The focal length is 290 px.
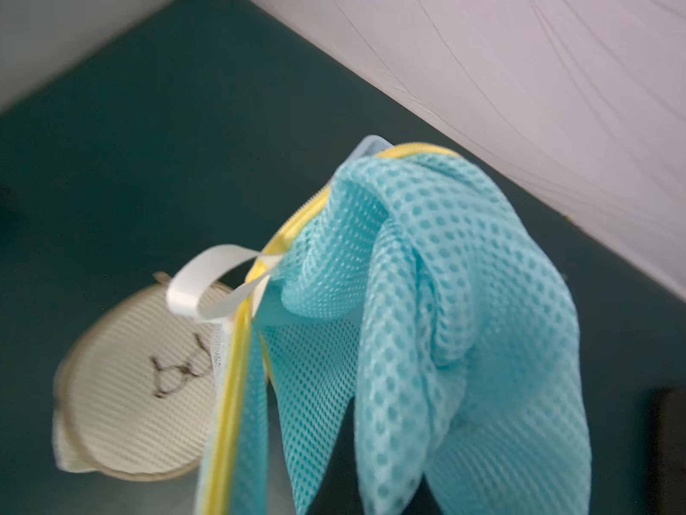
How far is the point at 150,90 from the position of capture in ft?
1.562

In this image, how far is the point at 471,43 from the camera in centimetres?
41.9

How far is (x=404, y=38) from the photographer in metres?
0.478

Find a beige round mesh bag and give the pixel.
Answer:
(135, 392)

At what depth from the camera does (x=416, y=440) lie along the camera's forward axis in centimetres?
6.1

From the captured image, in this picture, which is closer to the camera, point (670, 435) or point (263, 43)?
point (670, 435)

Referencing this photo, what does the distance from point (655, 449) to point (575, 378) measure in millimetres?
542

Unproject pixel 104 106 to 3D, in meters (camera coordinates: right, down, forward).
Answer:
(-0.348, -0.209, 0.457)

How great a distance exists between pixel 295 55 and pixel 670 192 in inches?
26.14

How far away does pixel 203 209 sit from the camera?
423 millimetres

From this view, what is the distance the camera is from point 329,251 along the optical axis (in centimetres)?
8.9

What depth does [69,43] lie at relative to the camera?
0.448m

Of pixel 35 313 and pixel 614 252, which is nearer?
pixel 35 313

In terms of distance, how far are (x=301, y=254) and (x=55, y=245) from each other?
442 millimetres

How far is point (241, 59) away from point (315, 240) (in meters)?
0.560

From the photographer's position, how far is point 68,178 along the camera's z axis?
1.367 feet

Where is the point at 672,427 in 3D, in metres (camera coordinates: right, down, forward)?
(0.479, 0.231, 0.379)

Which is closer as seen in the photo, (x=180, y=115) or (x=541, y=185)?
(x=180, y=115)
